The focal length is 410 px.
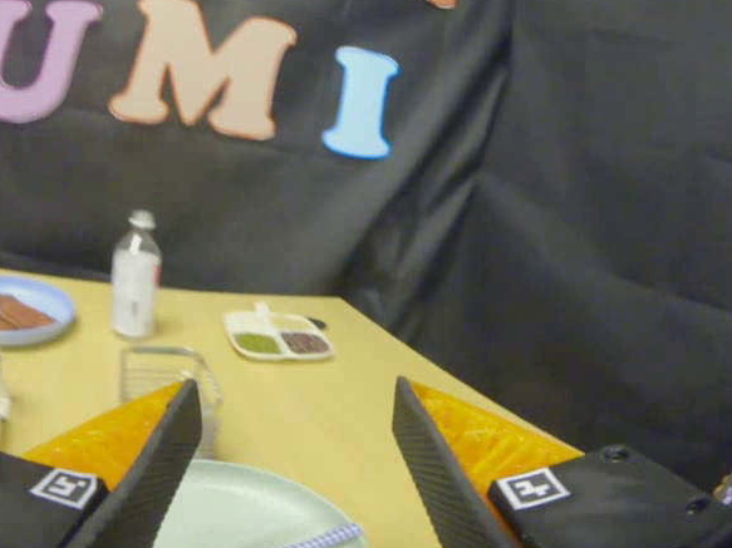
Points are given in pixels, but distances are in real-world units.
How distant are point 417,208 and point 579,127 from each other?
1.772 ft

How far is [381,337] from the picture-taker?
0.751 metres

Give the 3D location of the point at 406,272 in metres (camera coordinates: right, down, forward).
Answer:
(0.114, -0.003, 1.162)

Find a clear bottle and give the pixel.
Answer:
(136, 275)

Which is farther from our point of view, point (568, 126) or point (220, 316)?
point (568, 126)

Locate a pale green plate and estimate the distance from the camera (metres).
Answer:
(254, 513), 0.269 metres

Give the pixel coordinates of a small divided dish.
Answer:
(279, 335)

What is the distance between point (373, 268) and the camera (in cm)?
113.5

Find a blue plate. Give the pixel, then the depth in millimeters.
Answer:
[5,309], 412 millimeters

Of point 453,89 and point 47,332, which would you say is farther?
point 453,89

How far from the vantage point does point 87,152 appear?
665 mm

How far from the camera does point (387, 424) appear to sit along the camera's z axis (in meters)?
0.486

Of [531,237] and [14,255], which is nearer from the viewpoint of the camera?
[14,255]

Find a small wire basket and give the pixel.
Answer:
[166,371]

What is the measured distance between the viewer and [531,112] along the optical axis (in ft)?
3.479

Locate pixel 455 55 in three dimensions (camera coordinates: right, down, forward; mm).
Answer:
(288, -724, 1035)

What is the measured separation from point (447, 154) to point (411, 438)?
113.5cm

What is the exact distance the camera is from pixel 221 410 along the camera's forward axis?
16.94 inches

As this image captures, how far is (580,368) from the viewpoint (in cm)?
88.7

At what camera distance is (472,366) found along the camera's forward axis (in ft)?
3.733

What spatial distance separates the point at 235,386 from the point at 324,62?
0.840 meters

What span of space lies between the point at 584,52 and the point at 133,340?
1340mm

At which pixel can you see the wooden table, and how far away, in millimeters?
[317,413], 477 millimeters
